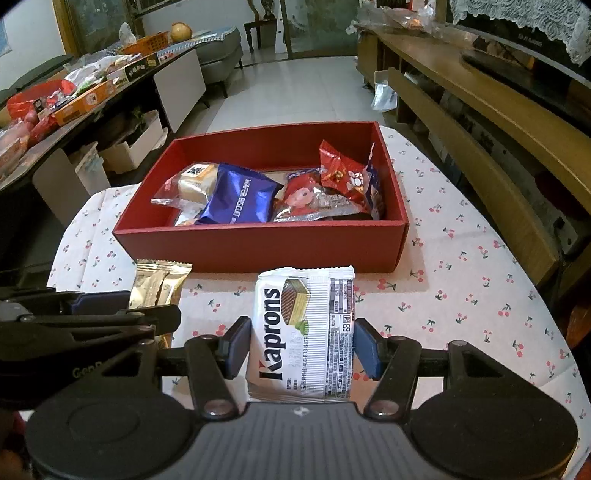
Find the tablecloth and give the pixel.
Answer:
[468, 298]

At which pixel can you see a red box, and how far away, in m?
(260,245), 0.247 m

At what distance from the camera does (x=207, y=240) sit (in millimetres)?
248

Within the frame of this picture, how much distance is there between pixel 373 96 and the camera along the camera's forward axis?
1.343 m

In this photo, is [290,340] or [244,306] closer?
[290,340]

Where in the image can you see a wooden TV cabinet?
(487, 120)

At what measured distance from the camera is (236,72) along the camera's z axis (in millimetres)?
2073

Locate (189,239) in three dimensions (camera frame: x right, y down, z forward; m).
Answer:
(-0.098, -0.002, 0.248)

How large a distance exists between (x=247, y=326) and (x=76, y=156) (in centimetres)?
81.7

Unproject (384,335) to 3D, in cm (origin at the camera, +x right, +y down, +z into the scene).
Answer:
(7.7, 8.2, 22.6)

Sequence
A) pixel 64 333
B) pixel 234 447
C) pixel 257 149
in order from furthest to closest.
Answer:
1. pixel 257 149
2. pixel 64 333
3. pixel 234 447

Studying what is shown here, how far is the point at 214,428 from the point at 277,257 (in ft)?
0.703

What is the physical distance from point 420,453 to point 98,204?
0.518m

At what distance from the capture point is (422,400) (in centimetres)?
18.3

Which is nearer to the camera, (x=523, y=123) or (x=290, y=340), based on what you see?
(x=290, y=340)

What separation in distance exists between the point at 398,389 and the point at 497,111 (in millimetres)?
358

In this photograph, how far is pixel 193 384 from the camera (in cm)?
6.3

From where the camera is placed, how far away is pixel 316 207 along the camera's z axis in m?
0.278

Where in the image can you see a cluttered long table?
(135, 87)

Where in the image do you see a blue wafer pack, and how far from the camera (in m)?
(237, 201), 0.288 m

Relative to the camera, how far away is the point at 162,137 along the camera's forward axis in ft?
3.060

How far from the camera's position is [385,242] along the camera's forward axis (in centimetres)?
23.3
